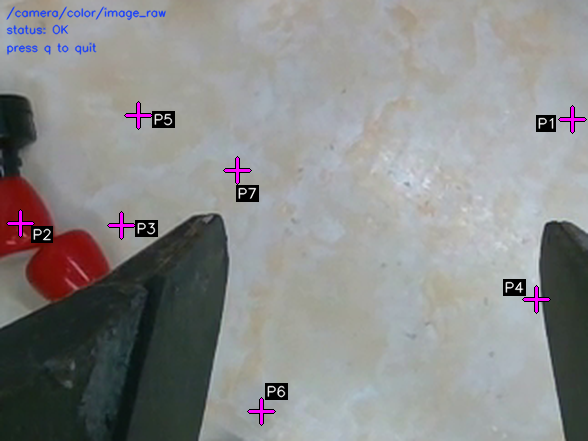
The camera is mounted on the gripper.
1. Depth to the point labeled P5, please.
433 millimetres
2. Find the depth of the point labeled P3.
423 millimetres
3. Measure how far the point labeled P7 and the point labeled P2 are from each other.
112 millimetres
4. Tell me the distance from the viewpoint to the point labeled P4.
441 millimetres
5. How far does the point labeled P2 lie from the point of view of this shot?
387 millimetres
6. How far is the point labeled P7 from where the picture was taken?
434 millimetres
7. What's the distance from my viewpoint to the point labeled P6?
416 millimetres
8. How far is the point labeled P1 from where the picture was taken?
461 millimetres
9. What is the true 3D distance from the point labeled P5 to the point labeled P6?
168 millimetres
